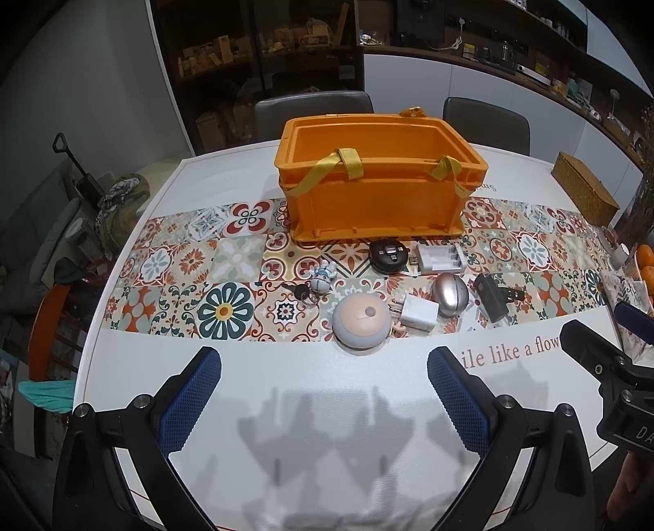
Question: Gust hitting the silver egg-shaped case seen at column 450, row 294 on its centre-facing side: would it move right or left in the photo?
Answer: right

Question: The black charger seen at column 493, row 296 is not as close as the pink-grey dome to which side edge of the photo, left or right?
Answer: left

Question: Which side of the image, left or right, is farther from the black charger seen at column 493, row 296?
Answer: left

